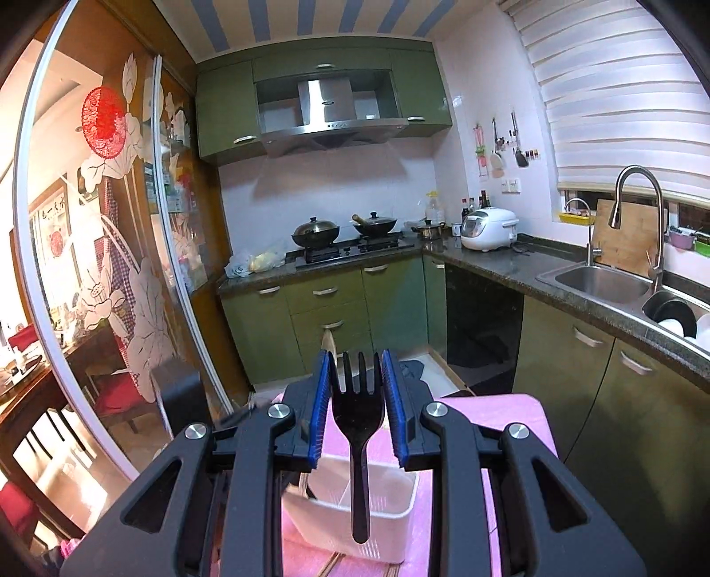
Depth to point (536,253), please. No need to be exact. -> 114 cm
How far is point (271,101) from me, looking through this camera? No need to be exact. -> 169 cm
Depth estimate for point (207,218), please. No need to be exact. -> 161 cm
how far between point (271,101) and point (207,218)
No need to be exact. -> 106 cm
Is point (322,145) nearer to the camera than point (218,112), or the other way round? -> point (218,112)
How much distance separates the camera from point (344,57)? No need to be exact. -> 135 cm
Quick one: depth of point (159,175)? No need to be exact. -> 90 cm
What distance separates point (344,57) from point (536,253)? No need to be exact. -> 173 cm
